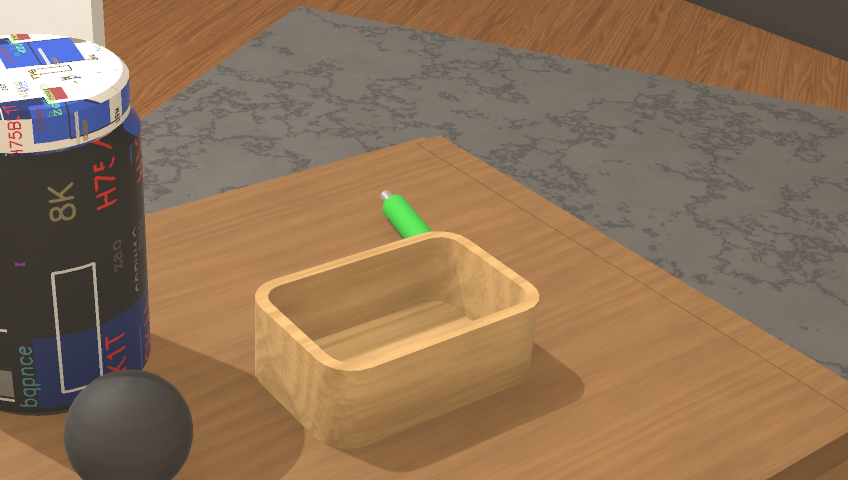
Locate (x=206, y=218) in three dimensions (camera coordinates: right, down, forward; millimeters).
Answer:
(-96, -9, 566)

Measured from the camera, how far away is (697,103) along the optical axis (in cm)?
146.1

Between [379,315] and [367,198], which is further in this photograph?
[367,198]

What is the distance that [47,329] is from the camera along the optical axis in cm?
41.7

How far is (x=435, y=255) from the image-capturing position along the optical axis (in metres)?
0.504

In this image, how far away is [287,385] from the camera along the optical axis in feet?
1.466

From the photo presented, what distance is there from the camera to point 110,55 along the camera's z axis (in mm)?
423

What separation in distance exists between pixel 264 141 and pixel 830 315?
1.881 feet

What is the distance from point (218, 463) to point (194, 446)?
0.040 ft

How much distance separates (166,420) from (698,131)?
1.085 metres

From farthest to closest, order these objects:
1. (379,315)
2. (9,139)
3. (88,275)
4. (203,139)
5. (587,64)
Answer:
(587,64) → (203,139) → (379,315) → (88,275) → (9,139)

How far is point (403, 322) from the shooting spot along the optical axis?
50.0 centimetres

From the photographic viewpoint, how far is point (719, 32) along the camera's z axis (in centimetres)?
343.7

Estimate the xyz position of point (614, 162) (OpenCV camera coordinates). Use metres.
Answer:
(0.195, -0.079, 1.314)

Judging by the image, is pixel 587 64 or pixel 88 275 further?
pixel 587 64

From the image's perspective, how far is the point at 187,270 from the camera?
1.730 ft

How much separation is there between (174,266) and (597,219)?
2.387ft
